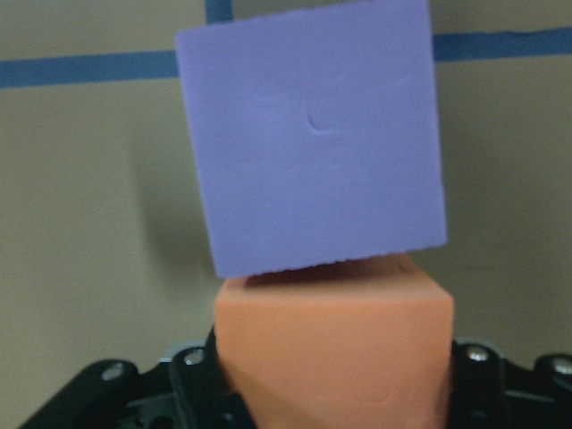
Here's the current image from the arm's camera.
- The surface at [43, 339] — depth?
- 17.2 centimeters.
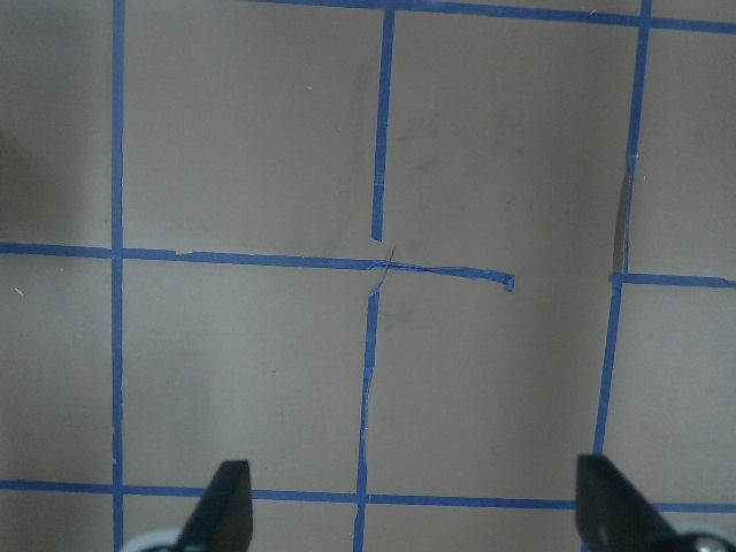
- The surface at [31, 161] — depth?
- 49.2 centimeters.
